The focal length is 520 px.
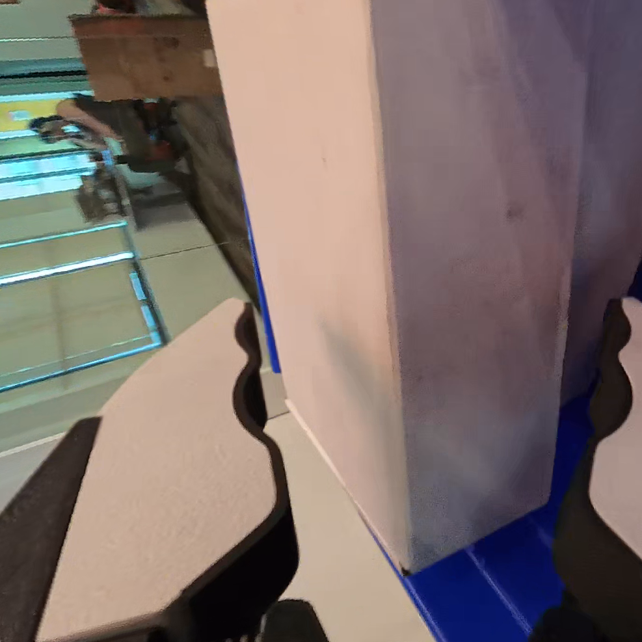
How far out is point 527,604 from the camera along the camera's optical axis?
0.160 meters

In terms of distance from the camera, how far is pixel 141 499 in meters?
0.079

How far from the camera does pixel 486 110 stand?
101 mm

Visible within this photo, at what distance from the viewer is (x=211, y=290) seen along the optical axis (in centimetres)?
490.8

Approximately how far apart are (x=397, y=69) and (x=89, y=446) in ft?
0.263

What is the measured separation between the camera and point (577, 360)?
0.588 feet

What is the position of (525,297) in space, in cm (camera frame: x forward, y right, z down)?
(12.3, 5.2, -0.6)

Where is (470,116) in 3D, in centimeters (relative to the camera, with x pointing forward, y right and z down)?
(10.1, 3.0, -4.1)

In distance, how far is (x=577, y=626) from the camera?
0.055 m

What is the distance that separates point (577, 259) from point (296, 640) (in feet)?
0.431

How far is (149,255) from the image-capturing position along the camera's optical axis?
211.76 inches

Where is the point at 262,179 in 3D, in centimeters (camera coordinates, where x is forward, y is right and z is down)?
(16.7, -1.5, -4.3)

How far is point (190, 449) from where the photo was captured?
0.087 m

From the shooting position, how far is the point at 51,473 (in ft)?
0.283
